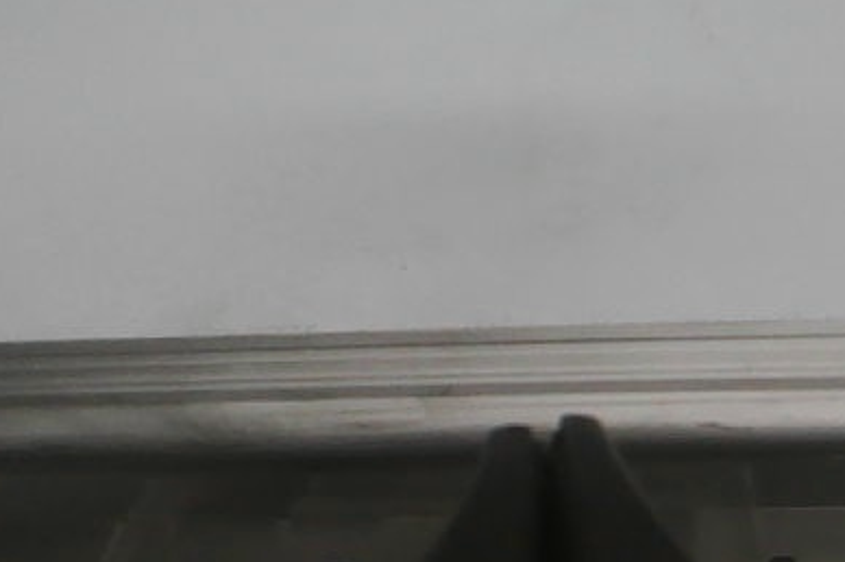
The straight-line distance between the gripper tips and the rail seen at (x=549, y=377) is 61 mm.
